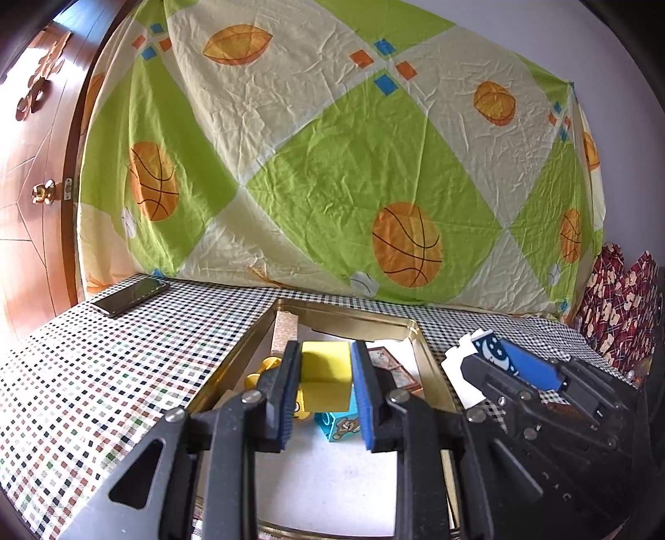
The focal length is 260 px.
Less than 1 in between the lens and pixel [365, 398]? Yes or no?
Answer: No
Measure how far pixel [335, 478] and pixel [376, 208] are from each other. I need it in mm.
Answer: 408 mm
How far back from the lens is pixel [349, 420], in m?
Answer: 0.179 m
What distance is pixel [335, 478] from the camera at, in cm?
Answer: 14.6 cm
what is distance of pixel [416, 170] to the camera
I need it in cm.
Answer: 41.3 cm
